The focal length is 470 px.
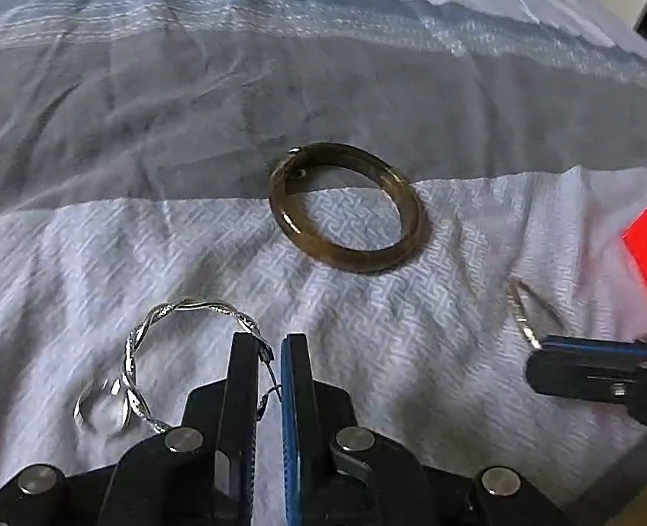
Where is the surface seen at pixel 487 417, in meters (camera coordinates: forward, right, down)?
(0.180, 0.069, 0.064)

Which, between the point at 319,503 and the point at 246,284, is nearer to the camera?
the point at 319,503

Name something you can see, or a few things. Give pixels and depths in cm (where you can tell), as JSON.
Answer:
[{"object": "dark amber-brown bangle", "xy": [346, 207]}, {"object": "bedspread", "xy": [28, 87], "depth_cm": 21.8}, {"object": "twisted silver bangle", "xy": [175, 356]}]

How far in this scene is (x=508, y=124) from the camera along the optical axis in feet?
1.06

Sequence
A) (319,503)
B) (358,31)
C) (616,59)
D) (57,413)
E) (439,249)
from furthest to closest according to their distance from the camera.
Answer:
(616,59)
(358,31)
(439,249)
(57,413)
(319,503)

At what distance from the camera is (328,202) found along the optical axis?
226 mm

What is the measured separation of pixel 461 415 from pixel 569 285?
0.378ft

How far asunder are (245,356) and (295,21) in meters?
0.31

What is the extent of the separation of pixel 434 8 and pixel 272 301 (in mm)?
407

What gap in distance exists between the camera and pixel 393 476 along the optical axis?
7.4cm

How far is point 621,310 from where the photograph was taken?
244mm

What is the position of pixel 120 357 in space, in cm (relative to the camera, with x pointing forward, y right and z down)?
(15.4, -7.1, 3.5)

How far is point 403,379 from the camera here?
0.18 meters

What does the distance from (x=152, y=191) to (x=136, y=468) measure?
155mm

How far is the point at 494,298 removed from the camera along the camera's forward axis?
0.22 metres

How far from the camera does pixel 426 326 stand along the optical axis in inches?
7.80

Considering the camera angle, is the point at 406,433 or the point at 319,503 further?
the point at 406,433

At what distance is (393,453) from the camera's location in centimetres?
8.0
